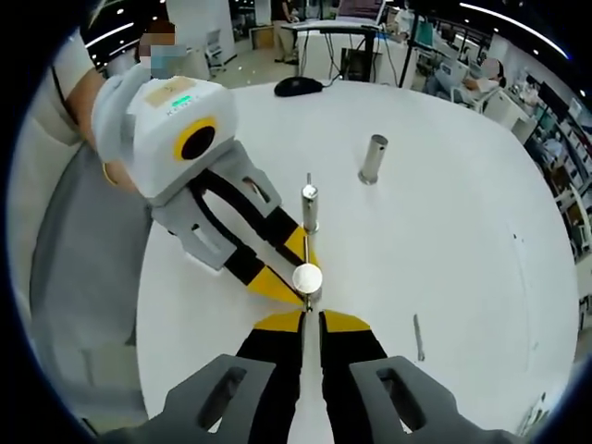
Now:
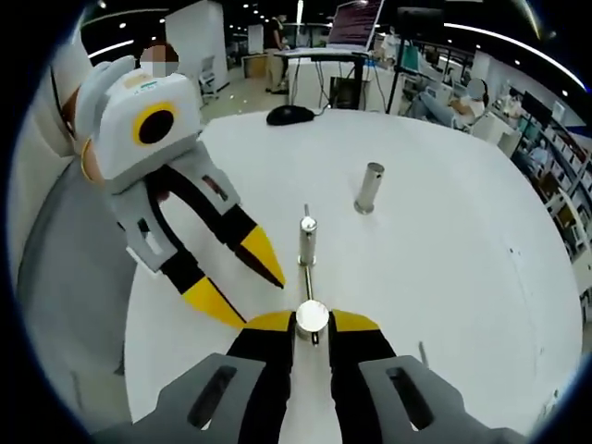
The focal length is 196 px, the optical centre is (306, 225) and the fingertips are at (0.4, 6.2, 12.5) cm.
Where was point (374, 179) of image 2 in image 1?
[378, 151]
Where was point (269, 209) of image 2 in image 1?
[275, 178]
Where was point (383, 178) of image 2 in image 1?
[386, 151]
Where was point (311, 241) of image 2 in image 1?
[312, 208]
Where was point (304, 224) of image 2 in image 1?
[306, 192]
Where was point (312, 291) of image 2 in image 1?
[310, 255]
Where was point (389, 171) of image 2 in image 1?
[394, 144]
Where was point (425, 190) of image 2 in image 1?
[431, 165]
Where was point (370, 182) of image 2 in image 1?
[374, 154]
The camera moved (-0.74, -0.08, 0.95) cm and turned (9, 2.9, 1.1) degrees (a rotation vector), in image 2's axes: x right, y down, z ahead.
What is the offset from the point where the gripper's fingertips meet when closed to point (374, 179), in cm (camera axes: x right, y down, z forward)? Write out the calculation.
Same point in image 1: (378, 151)
Lens distortion: too large to triangulate
Estimated depth ~ 19.8 cm
Right of the camera ~ 7.4 cm
Down from the camera ~ -4.9 cm
From the fingertips = (right, down, depth) - fingertips = (7.4, -4.9, 19.8) - (0.4, 6.2, 12.5) = (7.0, -11.1, 7.3) cm
Between the fingers? no
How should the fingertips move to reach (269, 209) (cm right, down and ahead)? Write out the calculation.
Same point in image 1: (275, 178)
Lens distortion: small
Corrected for the turn = (275, 178) rotated by (-9, -2.9, -1.1) degrees = (265, 210)
Parallax in x = 265 - 269 = -4 px, too small to triangulate
Estimated depth ~ 23.9 cm
Right of the camera = (x - centre x) * depth / focal length = (269 - 306) * 23.9 / 196 = -4.5 cm
Down from the camera = (y - centre y) * depth / focal length = (209 - 225) * 23.9 / 196 = -2.0 cm
From the fingertips = (right, down, depth) - fingertips = (-4.5, -2.0, 23.9) - (0.4, 6.2, 12.5) = (-4.9, -8.2, 11.4) cm
Between the fingers? no
